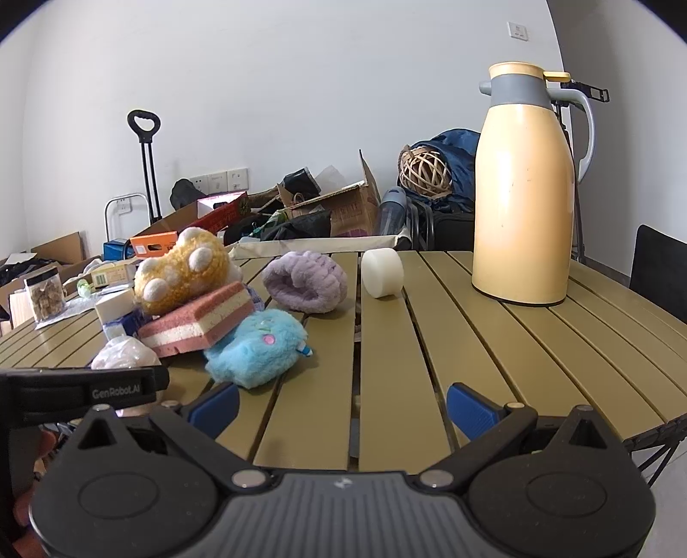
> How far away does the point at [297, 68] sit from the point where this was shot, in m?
0.961 m
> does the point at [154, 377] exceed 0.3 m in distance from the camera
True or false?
False
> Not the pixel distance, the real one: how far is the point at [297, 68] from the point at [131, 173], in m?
0.861 m
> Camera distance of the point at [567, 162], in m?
0.288 m
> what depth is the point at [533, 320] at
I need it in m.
0.312 m
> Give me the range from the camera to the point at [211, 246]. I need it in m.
0.277 m
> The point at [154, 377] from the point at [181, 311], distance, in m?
0.085 m
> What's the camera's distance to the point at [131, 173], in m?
1.112 m
